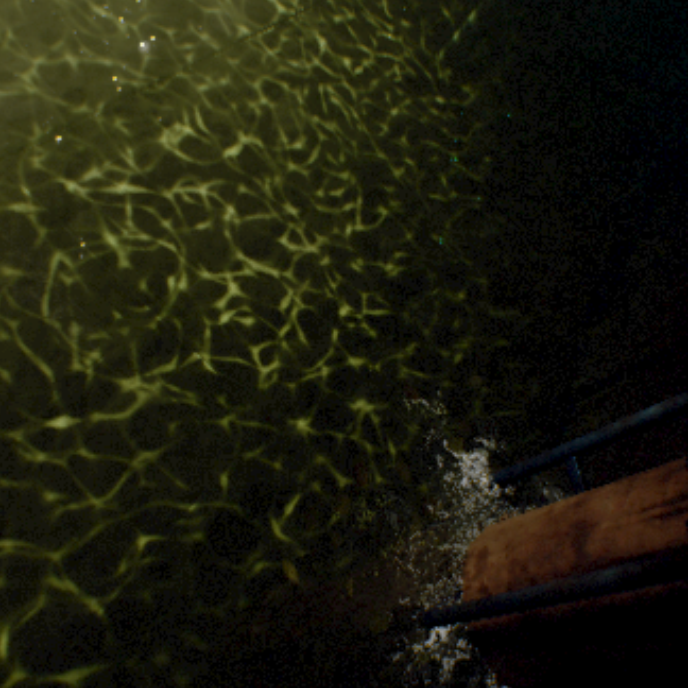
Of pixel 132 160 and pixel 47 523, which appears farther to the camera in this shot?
pixel 132 160

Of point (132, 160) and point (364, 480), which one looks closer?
point (364, 480)

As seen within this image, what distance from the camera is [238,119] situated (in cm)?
1069

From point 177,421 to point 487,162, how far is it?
351 inches

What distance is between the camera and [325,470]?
8.29m

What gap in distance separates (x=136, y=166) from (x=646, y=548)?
8.18m

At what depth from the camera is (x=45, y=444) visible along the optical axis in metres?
6.96

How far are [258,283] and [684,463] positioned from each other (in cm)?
725

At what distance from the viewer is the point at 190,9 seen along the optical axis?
1074 cm

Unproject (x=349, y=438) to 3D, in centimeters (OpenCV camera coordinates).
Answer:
(5, 124, 869)

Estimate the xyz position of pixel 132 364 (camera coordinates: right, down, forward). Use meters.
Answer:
(-2.46, 0.25, 7.79)

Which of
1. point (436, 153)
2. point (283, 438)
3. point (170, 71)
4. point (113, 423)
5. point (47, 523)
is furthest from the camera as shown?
point (436, 153)

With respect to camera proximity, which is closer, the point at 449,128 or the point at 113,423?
the point at 113,423

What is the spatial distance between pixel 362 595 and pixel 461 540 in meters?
0.96

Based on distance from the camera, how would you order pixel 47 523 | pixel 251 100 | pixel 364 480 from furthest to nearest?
1. pixel 251 100
2. pixel 47 523
3. pixel 364 480

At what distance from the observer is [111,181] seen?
8846mm

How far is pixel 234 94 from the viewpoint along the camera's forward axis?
10.8m

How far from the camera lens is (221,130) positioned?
10391 mm

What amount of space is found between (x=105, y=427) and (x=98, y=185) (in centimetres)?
326

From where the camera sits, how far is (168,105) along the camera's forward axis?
9841mm

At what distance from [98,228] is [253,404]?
2.86m

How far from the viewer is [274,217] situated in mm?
10198

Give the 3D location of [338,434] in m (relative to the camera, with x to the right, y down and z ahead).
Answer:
(-0.09, 1.18, 8.65)
